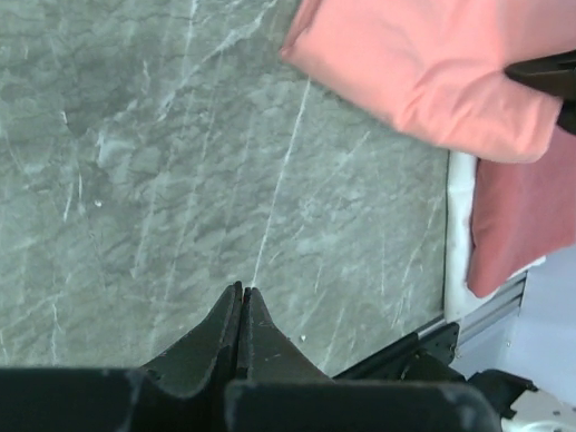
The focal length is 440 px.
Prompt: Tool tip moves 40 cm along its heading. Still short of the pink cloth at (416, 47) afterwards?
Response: nope

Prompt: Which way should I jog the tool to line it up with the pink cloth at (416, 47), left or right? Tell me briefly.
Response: Right, no doubt.

